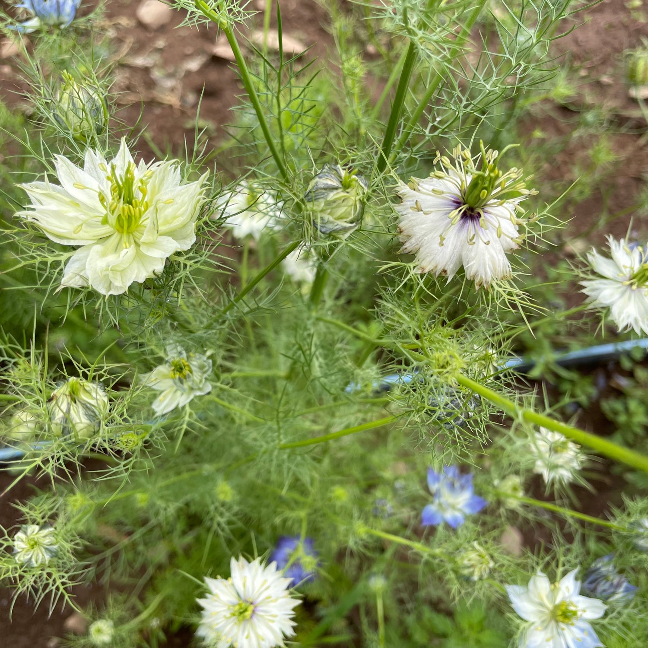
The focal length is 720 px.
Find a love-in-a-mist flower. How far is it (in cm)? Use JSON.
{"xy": [116, 217], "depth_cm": 17.1}
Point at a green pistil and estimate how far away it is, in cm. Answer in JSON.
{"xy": [125, 200], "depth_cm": 17.1}
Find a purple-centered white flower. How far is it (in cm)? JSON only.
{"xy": [463, 217], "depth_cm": 17.1}
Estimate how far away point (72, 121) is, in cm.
19.0
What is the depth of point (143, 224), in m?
0.17
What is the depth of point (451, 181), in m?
0.17
